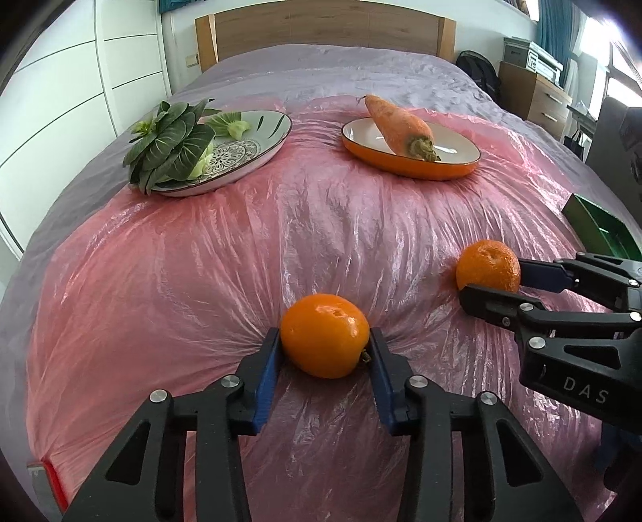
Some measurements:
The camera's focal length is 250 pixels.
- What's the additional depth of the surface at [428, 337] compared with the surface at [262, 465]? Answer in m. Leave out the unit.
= 0.041
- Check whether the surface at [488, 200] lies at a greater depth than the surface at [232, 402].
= Yes
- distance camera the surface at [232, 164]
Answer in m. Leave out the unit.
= 0.244
